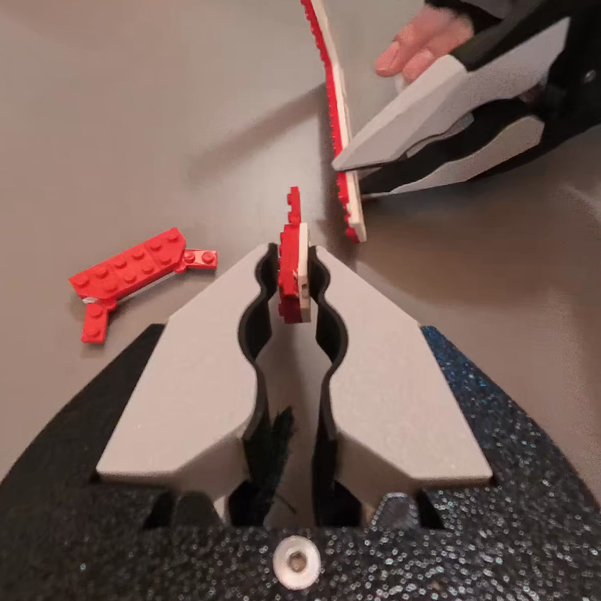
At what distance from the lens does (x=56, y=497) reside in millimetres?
60

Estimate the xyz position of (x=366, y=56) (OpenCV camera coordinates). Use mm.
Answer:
(44, -164, 259)

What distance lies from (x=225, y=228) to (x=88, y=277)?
0.064 m

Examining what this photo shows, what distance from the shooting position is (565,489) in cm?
6.4

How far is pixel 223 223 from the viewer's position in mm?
189

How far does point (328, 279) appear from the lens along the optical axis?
0.114 metres

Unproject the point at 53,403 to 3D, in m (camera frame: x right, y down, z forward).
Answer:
(-0.092, 0.038, 0.146)

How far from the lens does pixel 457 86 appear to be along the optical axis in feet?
0.515

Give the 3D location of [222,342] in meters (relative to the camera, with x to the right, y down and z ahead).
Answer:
(-0.018, 0.009, 0.090)

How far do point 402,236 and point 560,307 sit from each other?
0.290ft

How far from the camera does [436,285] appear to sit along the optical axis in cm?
19.7

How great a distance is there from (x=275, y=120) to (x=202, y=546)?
0.713 ft

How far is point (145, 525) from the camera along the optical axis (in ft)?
0.190

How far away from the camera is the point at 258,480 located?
148 millimetres

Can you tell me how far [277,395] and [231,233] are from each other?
0.262 feet

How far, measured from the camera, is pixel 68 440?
68mm
